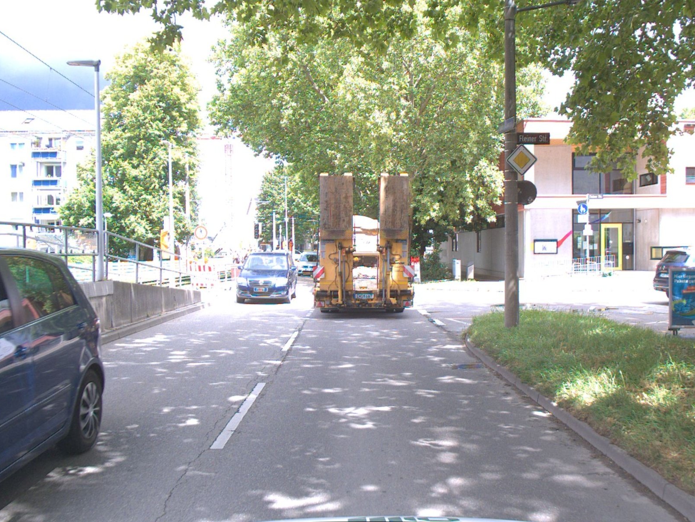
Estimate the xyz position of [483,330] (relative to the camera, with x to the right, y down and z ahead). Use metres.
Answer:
(2.39, 1.16, 12.22)

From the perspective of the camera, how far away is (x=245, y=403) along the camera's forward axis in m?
7.49

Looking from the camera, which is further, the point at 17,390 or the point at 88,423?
the point at 88,423

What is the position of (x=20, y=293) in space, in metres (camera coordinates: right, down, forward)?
(-2.38, 0.22, 5.17)

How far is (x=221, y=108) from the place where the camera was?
41022mm

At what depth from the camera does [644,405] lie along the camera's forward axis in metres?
5.77

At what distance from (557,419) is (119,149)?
54.7 m

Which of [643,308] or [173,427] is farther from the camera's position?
[643,308]

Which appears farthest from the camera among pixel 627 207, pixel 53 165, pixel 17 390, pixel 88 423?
pixel 53 165

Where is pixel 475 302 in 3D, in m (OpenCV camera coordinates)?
(4.31, 1.31, 23.43)

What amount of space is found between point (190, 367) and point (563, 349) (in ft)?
16.7

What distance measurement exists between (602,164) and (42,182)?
70077 millimetres

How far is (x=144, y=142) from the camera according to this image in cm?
5552

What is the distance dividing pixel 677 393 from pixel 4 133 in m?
81.2

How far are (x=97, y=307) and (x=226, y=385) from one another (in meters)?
2.93

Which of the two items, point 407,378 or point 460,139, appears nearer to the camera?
point 407,378

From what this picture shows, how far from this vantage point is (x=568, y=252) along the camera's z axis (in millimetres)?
39338

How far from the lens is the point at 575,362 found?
7983 mm

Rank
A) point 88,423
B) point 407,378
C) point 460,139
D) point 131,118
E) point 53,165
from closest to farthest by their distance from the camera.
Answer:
1. point 88,423
2. point 407,378
3. point 460,139
4. point 131,118
5. point 53,165

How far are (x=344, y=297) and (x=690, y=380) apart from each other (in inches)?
450

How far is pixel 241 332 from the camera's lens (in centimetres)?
1432

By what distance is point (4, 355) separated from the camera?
4263mm

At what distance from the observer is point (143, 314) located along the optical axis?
1552 cm
